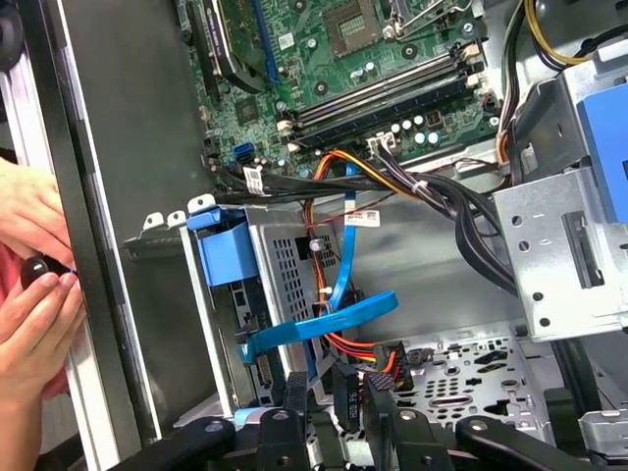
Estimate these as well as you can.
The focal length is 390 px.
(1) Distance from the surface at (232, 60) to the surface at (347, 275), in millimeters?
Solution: 176 millimeters
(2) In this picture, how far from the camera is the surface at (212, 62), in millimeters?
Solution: 359 millimeters
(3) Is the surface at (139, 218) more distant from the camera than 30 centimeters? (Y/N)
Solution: N
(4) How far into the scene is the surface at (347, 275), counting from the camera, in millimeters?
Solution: 275 millimeters
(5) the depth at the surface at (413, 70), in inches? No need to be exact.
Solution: 12 inches
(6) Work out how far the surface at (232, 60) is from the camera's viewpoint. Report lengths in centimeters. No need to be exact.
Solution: 28 centimeters
